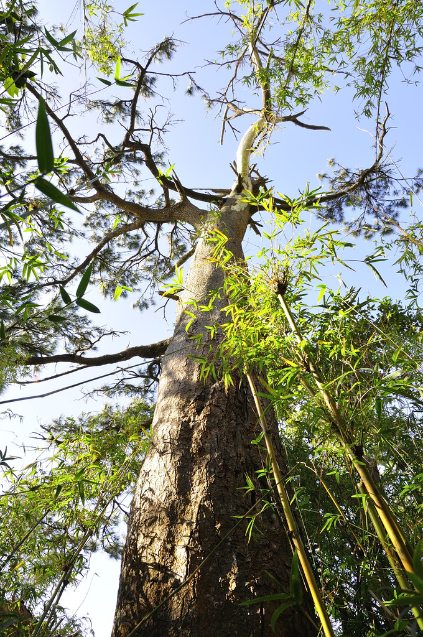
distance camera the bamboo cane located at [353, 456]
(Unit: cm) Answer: about 246 cm
